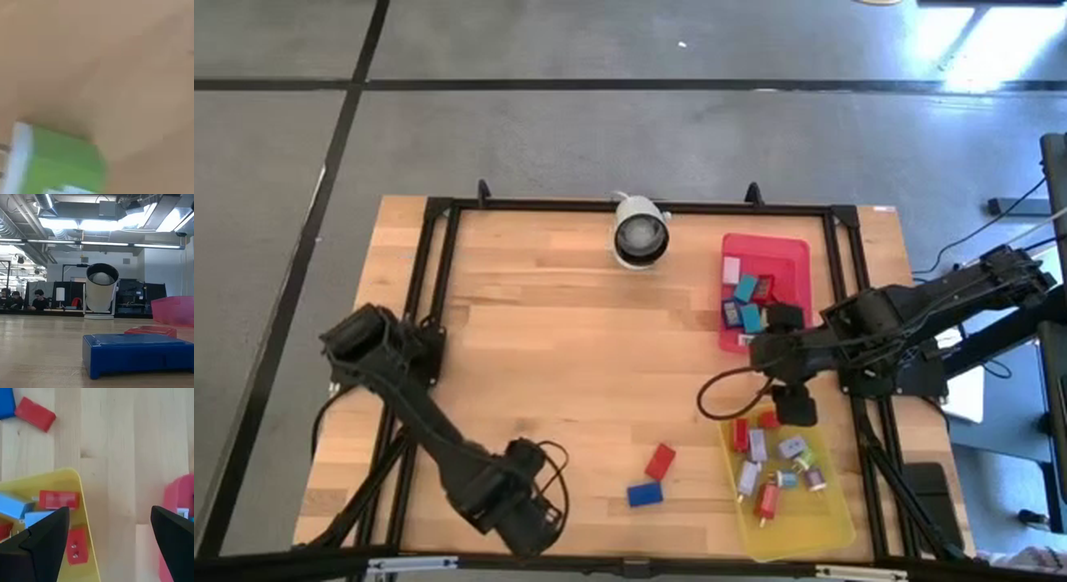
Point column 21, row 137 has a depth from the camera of 0.177 m.
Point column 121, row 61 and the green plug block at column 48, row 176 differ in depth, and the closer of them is the green plug block at column 48, row 176.
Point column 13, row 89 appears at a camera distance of 0.184 m.
